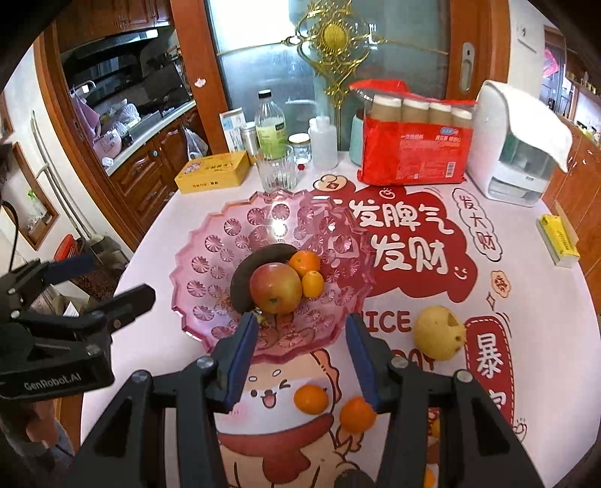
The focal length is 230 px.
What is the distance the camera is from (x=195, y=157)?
1.444 meters

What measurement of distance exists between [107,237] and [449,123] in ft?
5.305

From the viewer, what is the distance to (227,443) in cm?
20.7

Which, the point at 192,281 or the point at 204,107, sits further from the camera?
the point at 204,107

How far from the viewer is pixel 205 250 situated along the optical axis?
34.0 cm

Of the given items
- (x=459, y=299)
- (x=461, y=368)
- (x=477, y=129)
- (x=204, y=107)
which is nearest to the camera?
(x=461, y=368)

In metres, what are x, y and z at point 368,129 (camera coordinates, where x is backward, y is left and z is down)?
(-0.383, -0.130, -0.251)

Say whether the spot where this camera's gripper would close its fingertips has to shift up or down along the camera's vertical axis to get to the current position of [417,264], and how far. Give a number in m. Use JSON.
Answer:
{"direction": "up", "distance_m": 0.026}

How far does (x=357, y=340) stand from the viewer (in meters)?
0.099

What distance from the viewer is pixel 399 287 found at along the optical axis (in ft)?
1.052

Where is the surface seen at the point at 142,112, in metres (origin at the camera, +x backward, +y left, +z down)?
(-1.248, 1.296, -1.190)

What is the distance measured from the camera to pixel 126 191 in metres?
0.999

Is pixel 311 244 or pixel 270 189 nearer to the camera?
pixel 311 244

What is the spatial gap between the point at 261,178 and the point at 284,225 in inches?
6.47

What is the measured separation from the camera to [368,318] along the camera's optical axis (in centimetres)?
29.7

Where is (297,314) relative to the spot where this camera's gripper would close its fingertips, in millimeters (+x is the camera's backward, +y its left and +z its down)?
(-171, 7, 38)

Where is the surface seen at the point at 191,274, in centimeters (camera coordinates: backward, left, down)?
(-30.8, 16.1, 2.4)

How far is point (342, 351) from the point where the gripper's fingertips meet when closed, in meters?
0.175

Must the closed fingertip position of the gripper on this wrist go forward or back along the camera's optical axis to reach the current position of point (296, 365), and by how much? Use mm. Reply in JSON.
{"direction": "forward", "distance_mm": 140}

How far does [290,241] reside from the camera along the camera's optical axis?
378mm

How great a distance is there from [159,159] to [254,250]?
1.396 meters

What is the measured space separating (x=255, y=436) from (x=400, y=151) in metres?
0.532

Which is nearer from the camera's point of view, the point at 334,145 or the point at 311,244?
the point at 311,244

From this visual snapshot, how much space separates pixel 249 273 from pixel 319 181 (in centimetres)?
28.7

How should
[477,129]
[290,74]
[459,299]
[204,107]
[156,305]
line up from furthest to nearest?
[204,107]
[290,74]
[477,129]
[156,305]
[459,299]

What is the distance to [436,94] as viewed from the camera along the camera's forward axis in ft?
1.362

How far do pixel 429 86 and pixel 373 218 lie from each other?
16.86 inches
